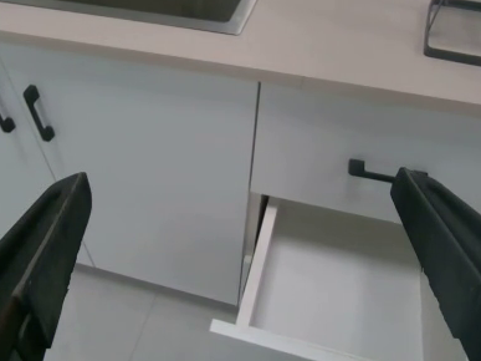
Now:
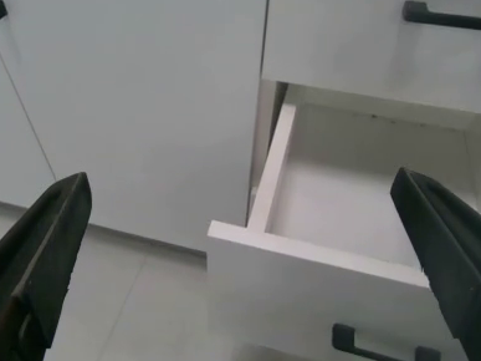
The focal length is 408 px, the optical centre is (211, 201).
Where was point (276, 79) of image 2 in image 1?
[260, 192]
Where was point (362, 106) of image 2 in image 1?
hidden
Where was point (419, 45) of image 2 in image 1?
[362, 184]
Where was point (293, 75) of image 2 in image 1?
[274, 191]
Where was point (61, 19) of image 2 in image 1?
[97, 144]
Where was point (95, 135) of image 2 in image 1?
[118, 214]
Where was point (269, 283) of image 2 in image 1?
[252, 359]
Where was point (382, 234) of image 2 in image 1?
[343, 302]
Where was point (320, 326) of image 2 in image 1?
out of view
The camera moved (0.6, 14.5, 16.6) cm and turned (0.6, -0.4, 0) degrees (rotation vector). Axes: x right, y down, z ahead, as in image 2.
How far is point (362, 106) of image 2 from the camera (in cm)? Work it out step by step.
In image 1: hidden, so can't triangulate
Depth by eye ≈ 71.5 cm
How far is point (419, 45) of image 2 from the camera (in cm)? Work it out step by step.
In image 1: (362, 184)
Lens distortion: small
Without the rotation = (362, 184) rotated by (-0.6, 0.4, 0) degrees = (365, 188)
Parallax in y = 188 - 45 = 143 px
Pixels from centre = 188 - 201 = -13 px
Depth = (focal length * move down - pixels from centre * move ahead) / parallax = (408 * 14.5 - (-13) * 16.6) / 143 = (5916 - (-215.8)) / 143 = 6131.8 / 143 = 42.9 cm
